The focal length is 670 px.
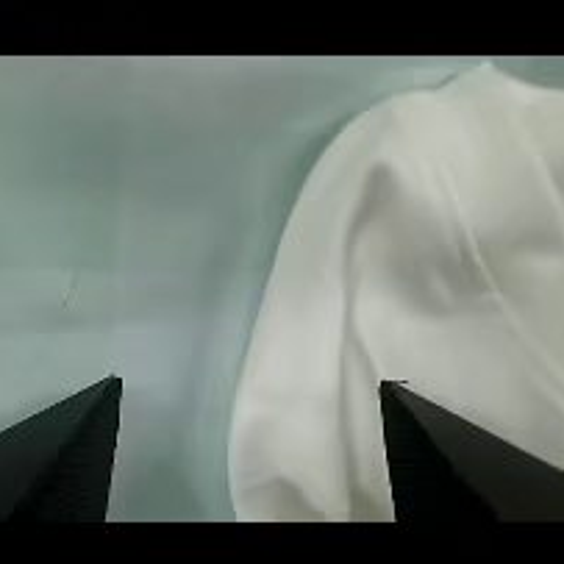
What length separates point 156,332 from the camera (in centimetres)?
19.1

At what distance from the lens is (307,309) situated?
0.21 meters

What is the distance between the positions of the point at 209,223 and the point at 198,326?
3.1 centimetres

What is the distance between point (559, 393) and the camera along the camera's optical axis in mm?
260

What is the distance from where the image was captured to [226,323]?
20.0cm

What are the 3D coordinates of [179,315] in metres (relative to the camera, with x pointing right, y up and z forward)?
(-0.030, -0.010, 0.193)

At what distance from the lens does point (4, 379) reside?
0.585 ft

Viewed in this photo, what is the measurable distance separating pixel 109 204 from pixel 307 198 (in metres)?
0.06

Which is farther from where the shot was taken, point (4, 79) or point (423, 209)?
point (423, 209)

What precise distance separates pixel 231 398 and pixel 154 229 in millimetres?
61

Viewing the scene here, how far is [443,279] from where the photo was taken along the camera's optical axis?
224 millimetres

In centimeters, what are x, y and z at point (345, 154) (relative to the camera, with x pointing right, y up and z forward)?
(1.9, 3.7, 19.8)

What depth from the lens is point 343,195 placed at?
0.652 feet

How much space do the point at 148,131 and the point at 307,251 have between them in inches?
2.29

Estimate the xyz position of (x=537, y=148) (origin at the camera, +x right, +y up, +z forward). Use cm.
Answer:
(8.4, 4.4, 22.5)

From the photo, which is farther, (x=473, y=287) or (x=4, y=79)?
(x=473, y=287)

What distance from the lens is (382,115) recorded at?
0.651ft

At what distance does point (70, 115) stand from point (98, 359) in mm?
67

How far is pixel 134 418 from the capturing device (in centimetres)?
19.6
